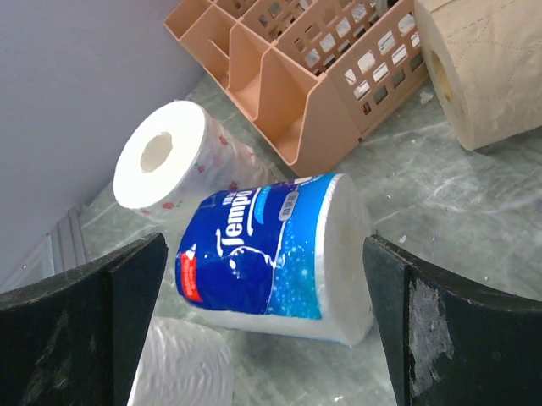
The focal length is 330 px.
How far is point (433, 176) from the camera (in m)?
0.267
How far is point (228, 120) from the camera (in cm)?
44.1
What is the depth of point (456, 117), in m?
0.244
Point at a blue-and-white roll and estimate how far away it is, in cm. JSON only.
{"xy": [269, 254], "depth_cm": 19.3}
